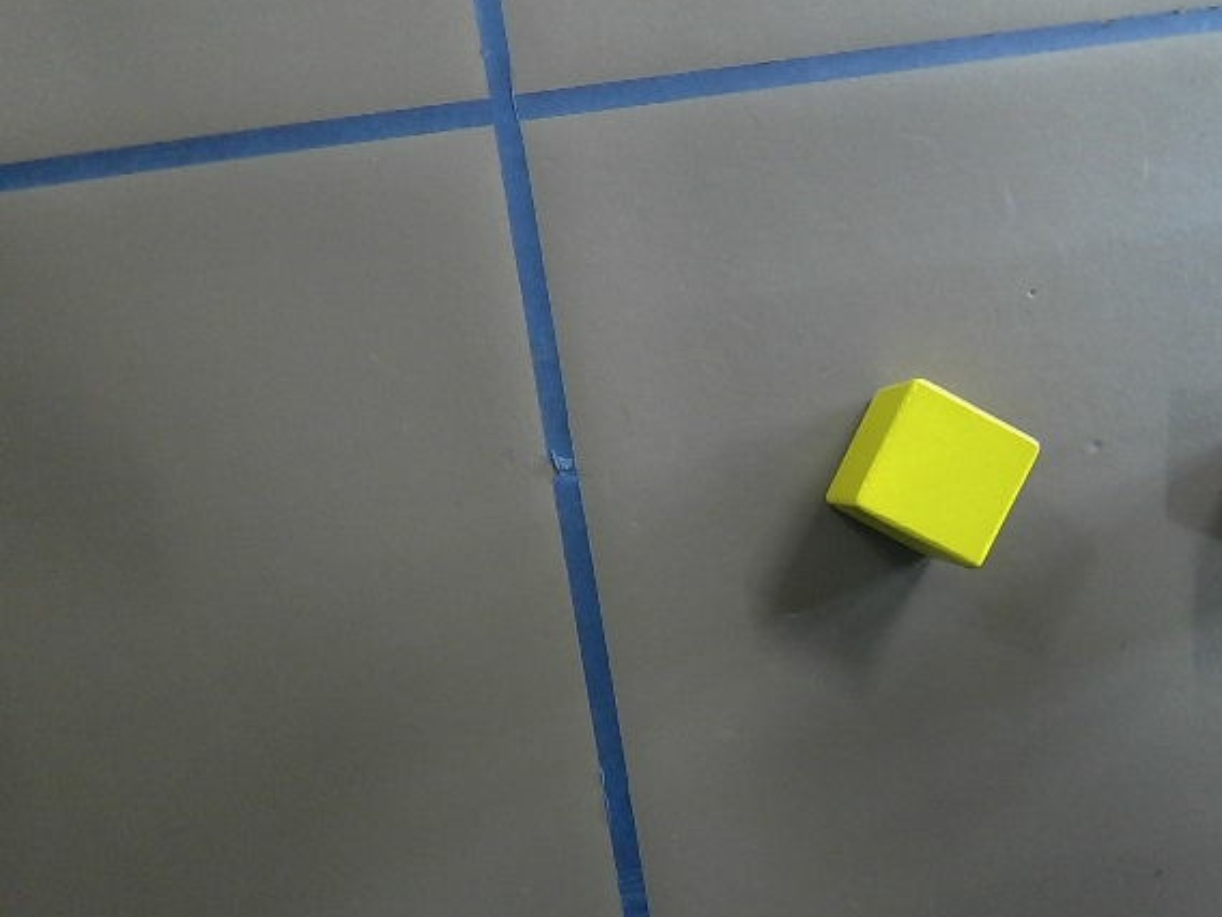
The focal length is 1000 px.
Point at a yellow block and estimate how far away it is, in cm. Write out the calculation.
Pixel: (934, 470)
Opposite edges: (900, 538), (967, 404)
Apparent span = √((967 - 900)² + (538 - 404)²) = 150 px
Physical span ≈ 5.0 cm
Depth = focal length × physical span / apparent span = 1000 × 5.0 / 150 = 33.3 cm
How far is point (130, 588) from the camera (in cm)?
36.2
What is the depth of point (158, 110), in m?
0.360
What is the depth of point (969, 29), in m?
0.383
